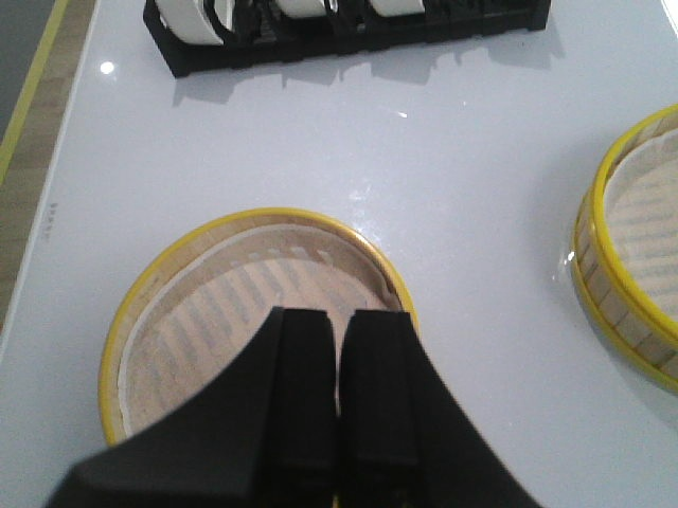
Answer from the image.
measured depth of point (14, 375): 43.6 cm
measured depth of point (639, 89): 48.7 cm
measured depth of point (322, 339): 10.3 cm
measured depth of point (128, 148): 54.2 cm
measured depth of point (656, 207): 38.9 cm
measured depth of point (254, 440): 6.9 cm
